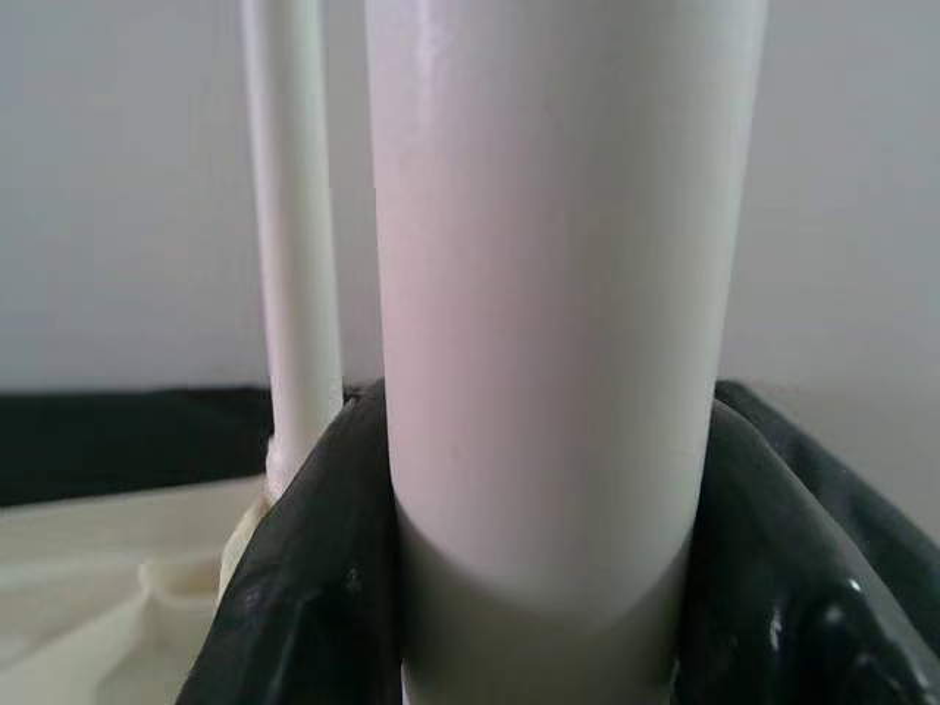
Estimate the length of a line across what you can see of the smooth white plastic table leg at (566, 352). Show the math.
True span: about 3.5 cm
Opposite edges: (385, 352), (717, 352)
Span in pixels = 717 - 385 = 332 px
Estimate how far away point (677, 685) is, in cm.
6.7
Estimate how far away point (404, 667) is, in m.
0.071
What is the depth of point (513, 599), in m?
0.060
